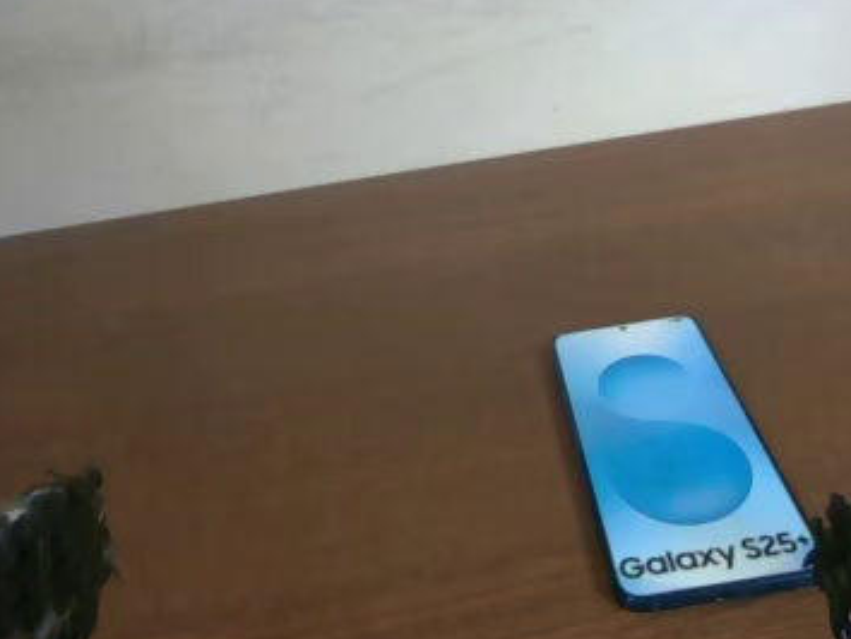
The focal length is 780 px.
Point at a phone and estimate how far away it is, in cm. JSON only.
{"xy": [703, 524], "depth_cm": 29.4}
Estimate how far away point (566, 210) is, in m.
0.549
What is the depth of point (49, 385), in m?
0.440
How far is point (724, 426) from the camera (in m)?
0.337
